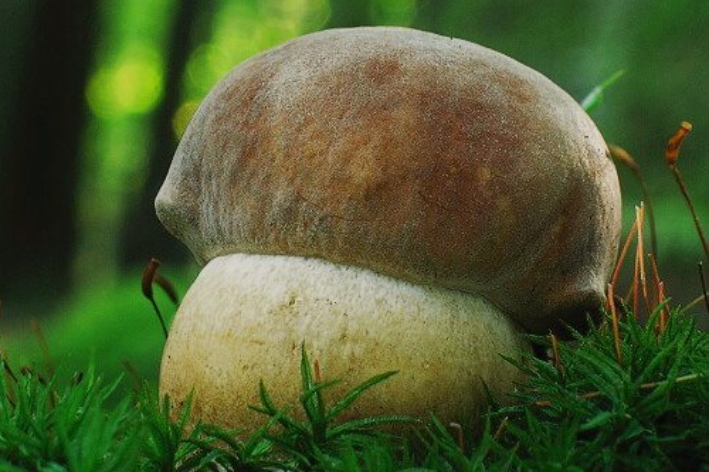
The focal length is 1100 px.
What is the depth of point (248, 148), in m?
0.189
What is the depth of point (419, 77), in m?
0.184
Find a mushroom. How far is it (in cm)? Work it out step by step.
Pixel: (382, 223)
Endpoints: (186, 295), (611, 163)
Apparent size = √((611 − 186)² + (295 − 163)²) = 445 px
Physical size ≈ 7.5 cm
Depth = focal length × physical size ÷ apparent size = 1100 × 7.5 ÷ 445 = 18.5 cm
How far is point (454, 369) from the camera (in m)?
0.185
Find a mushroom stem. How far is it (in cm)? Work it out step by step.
Pixel: (339, 336)
Endpoints: (172, 330), (523, 350)
Apparent size = √((523 − 172)² + (350 − 330)²) = 352 px
Physical size ≈ 6.0 cm
Depth = focal length × physical size ÷ apparent size = 1100 × 6.0 ÷ 352 = 18.8 cm
